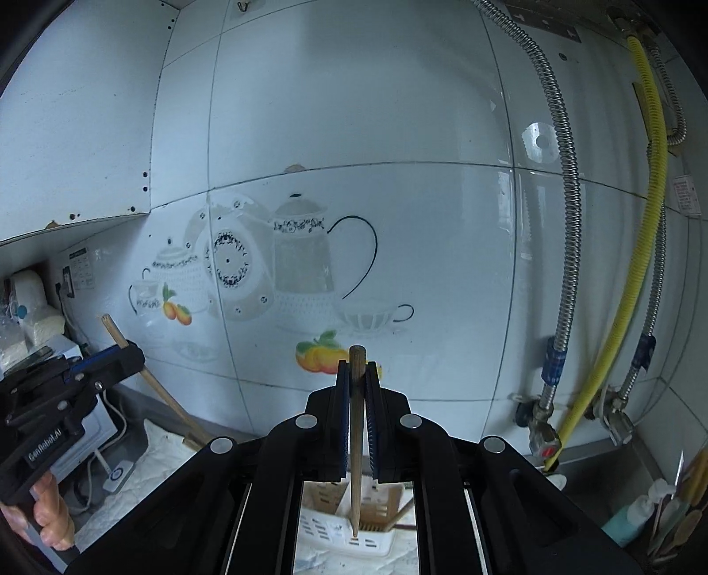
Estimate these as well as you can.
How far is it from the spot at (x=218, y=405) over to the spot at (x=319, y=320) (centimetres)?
Roughly 24.8 centimetres.
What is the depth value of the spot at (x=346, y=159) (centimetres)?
Roughly 23.4 centimetres.
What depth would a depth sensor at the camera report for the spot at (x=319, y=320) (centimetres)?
Roughly 28.8 centimetres.
